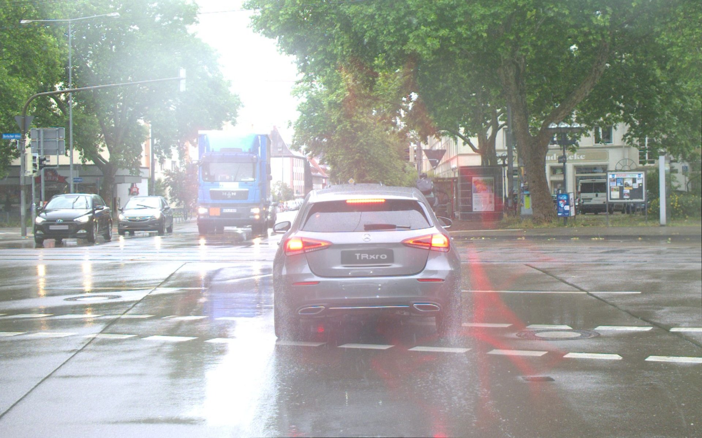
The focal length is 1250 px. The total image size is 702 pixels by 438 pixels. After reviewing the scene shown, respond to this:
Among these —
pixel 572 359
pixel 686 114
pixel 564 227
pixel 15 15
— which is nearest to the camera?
pixel 572 359

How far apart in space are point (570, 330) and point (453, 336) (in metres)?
1.71

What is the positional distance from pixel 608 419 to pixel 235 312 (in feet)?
13.7

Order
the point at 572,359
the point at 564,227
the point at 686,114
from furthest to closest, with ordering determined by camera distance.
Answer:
the point at 686,114 → the point at 564,227 → the point at 572,359

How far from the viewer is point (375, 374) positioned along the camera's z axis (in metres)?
11.0

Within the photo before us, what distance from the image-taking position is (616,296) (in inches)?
610

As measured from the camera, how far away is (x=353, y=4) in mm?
48388

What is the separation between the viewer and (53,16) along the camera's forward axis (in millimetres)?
67713

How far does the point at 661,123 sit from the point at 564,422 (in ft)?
152

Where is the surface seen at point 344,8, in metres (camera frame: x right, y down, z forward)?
(-0.13, -7.44, 45.55)

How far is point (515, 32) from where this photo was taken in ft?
160

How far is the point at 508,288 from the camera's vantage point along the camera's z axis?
11.0m

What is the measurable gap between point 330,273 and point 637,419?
391 centimetres

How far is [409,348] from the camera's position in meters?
11.0

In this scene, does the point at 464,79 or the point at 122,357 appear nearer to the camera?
the point at 122,357

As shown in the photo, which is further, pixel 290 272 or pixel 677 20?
pixel 677 20

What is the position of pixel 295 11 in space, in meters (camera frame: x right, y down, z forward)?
(-1.91, -7.27, 45.15)

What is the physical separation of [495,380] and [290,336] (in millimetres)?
1835

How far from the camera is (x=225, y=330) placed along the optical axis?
1094 centimetres

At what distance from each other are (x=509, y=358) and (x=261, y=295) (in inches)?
88.0

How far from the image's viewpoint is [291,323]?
11.0 m

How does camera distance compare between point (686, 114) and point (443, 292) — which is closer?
point (443, 292)

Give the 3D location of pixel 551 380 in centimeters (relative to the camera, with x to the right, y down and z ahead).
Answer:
(154, 126, 950)
